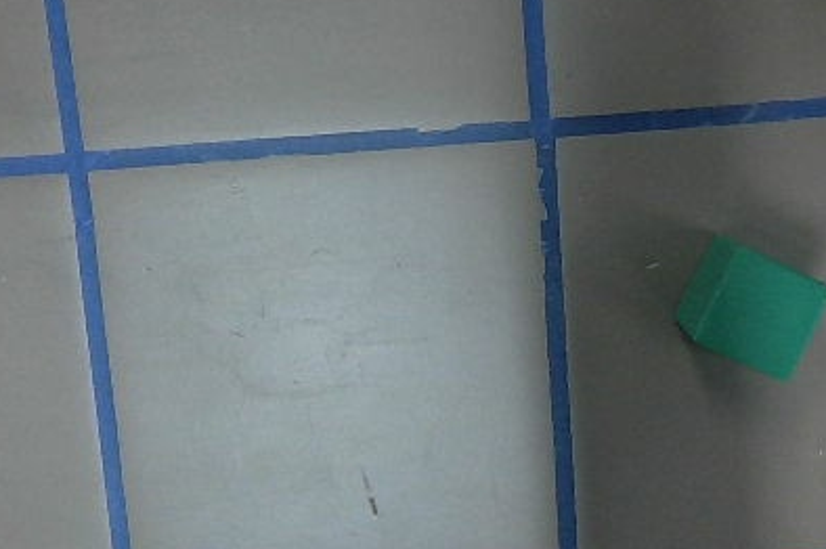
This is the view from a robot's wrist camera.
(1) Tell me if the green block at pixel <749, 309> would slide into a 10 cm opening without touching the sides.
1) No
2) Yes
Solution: 2)
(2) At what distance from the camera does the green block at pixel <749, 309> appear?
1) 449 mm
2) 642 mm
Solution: 1)
